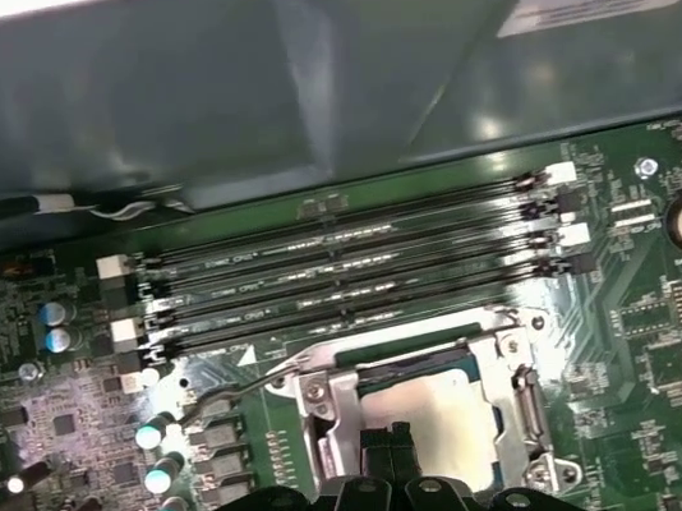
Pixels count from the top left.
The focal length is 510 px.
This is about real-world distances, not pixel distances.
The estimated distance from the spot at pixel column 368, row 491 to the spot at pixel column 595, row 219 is thirteen centimetres.
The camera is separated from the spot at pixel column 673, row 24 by nine centimetres.
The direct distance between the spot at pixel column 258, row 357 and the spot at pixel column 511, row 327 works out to nine centimetres.
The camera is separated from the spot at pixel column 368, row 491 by eleven centimetres.
